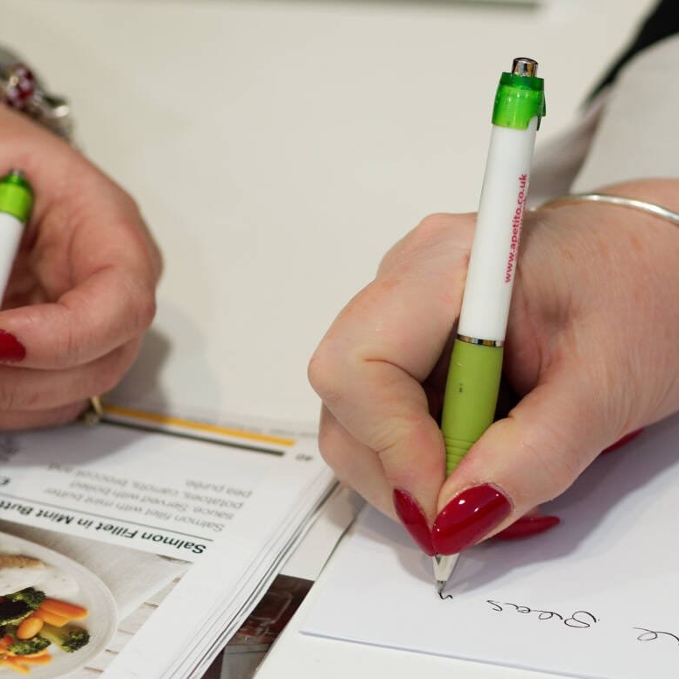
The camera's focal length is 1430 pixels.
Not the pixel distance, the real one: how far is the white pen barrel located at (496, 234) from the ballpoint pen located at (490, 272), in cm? Approx. 0.9 centimetres.
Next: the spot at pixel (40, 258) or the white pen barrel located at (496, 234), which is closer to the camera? The white pen barrel located at (496, 234).
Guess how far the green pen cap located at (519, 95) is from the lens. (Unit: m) Approx. 0.325 metres.
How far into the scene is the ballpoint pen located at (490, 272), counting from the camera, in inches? Approx. 13.2 inches.
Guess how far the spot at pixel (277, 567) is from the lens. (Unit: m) Approx. 0.366 metres.
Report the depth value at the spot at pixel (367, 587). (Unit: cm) Approx. 35.6 centimetres.
